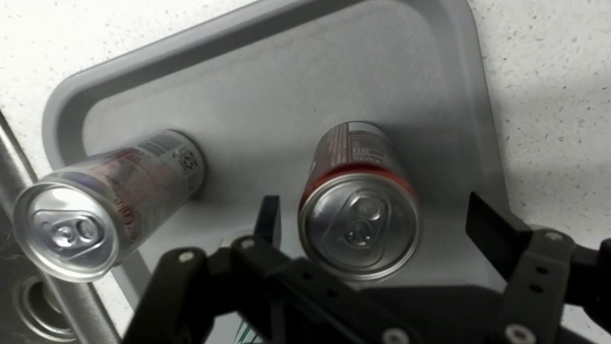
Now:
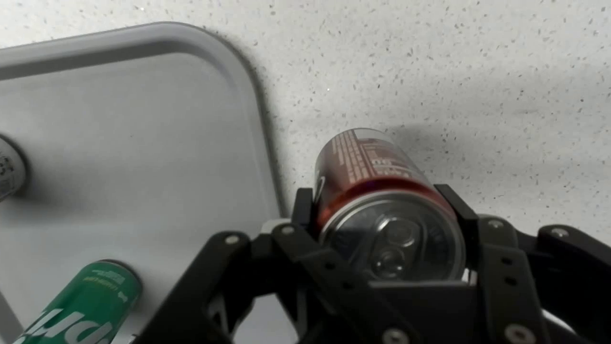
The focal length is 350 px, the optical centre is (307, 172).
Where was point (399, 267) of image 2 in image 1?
moved
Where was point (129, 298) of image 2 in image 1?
hidden
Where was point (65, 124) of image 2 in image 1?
[243, 109]
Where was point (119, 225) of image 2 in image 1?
hidden
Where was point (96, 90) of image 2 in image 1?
[278, 63]
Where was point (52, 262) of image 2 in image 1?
hidden
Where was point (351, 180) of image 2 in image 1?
moved
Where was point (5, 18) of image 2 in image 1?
[185, 0]
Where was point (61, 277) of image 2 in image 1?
hidden
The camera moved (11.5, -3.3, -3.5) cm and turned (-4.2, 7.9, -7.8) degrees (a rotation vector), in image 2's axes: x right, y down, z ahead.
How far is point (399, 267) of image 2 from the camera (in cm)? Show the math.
Match in image 1: it moved, so can't triangulate
Depth ≈ 13.4 cm
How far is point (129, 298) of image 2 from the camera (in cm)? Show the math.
Match in image 1: hidden, so can't triangulate
Depth ≈ 31.3 cm
